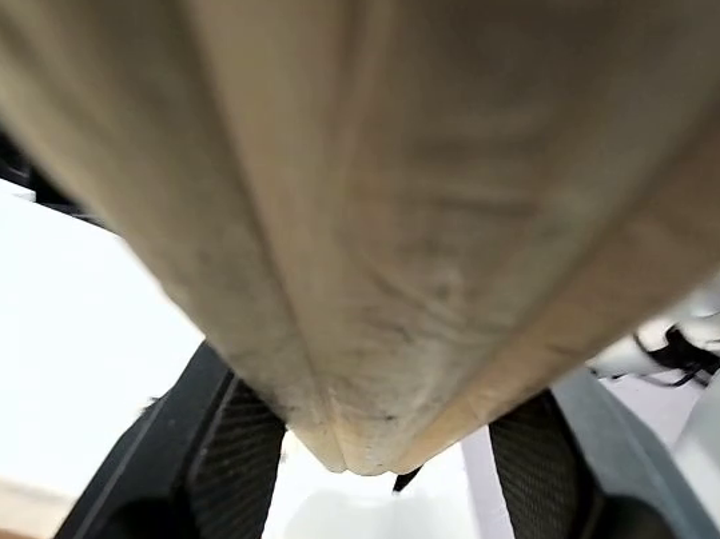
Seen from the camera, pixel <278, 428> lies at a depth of 0.075 m.
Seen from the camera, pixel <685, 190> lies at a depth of 0.040 m.
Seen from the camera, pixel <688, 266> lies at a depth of 0.042 m.
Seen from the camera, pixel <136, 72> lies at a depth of 0.041 m.
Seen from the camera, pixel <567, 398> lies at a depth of 0.060 m.
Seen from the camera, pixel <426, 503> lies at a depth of 0.387 m.
